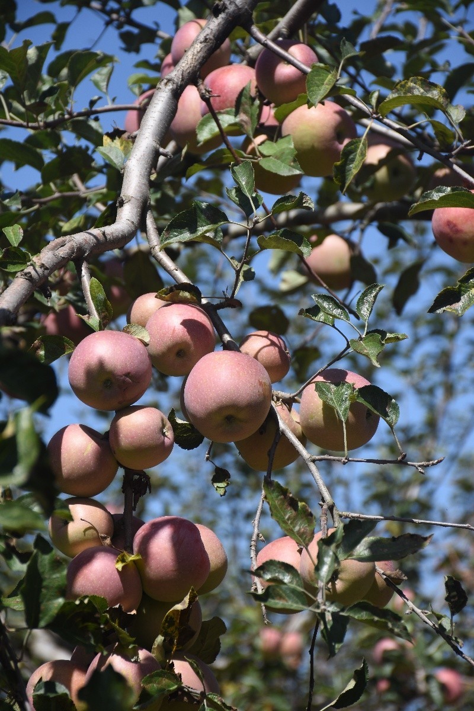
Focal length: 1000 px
From the green leaf at column 389, row 547, how far is the spot at column 243, row 119? Measure in centimetres. around 59.3 cm
depth of the green leaf at column 389, row 547
Measure in centimetres. around 77.1 cm
What is the distance between the camera and the dark green leaf at column 290, row 512? Measure in centimetres. around 81.1 cm
